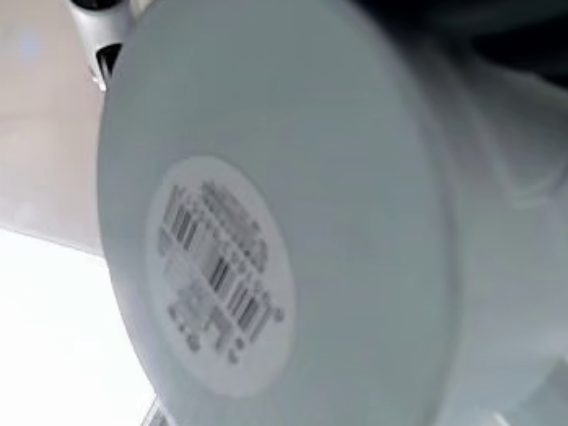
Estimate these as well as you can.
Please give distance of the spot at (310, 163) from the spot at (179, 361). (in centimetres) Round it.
5 centimeters

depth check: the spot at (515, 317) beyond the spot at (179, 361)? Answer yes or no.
no

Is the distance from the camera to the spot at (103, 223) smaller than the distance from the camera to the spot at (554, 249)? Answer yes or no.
no

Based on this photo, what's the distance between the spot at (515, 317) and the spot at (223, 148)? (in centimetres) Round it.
5 centimeters

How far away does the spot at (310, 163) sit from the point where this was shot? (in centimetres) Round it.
7 centimeters

